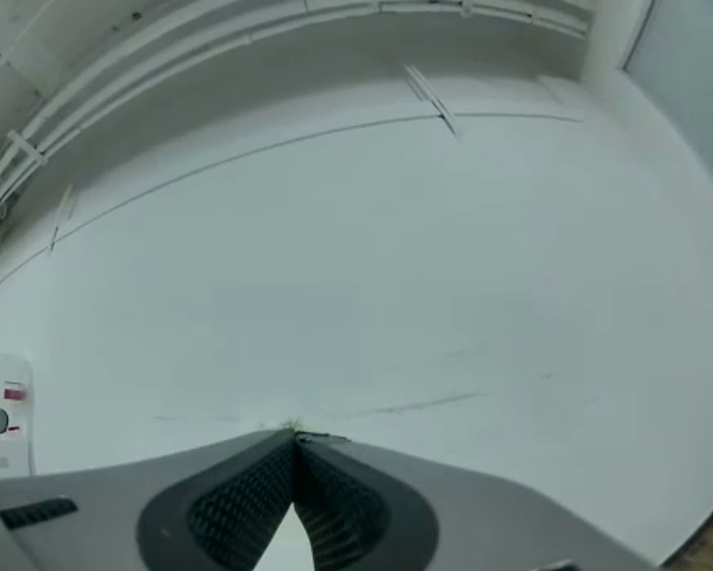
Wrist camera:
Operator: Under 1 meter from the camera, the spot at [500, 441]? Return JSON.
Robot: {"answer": true}
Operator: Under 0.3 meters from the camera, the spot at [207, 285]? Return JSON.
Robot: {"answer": false}
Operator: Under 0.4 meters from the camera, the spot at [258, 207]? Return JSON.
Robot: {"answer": false}
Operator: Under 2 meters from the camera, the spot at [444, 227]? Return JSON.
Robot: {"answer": true}
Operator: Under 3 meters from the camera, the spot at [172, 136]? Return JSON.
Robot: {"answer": true}
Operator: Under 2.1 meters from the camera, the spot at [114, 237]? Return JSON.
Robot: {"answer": true}
